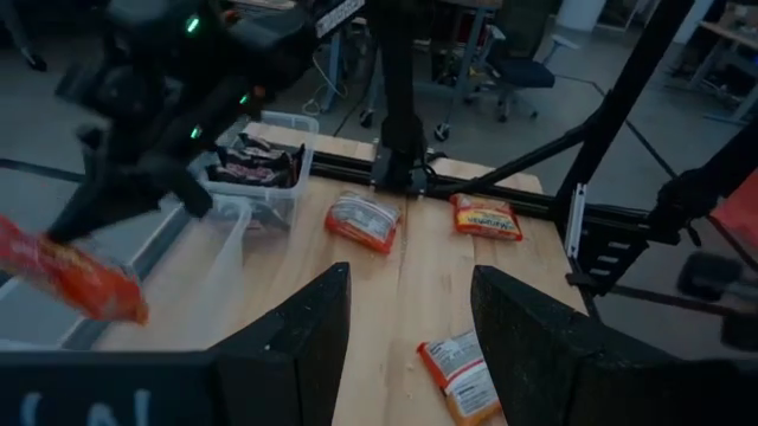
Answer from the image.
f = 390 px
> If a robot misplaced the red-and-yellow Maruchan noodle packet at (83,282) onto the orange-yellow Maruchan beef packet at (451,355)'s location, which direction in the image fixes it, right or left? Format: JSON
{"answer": "left"}
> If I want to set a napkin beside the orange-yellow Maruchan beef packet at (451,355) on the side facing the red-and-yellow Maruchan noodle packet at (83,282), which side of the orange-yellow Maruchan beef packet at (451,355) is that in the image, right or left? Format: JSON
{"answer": "left"}
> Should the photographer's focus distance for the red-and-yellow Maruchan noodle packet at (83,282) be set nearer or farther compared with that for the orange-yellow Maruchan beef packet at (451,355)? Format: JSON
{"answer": "nearer"}
